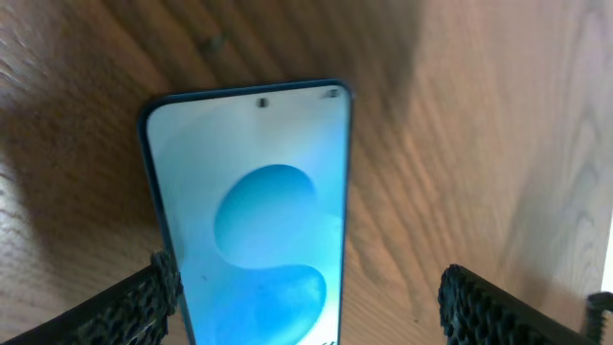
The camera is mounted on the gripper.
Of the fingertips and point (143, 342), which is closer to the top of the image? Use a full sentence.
The fingertips are nearer the top of the image than point (143, 342).

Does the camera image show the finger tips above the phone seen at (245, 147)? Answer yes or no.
No.

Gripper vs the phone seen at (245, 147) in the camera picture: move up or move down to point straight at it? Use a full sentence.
For the jaws to point directly at the phone, the camera frame direction is up.

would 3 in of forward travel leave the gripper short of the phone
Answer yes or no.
No.

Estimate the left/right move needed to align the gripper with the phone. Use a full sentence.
Measured sideways from the fingers, the position of the phone is 0.8 in to the left.

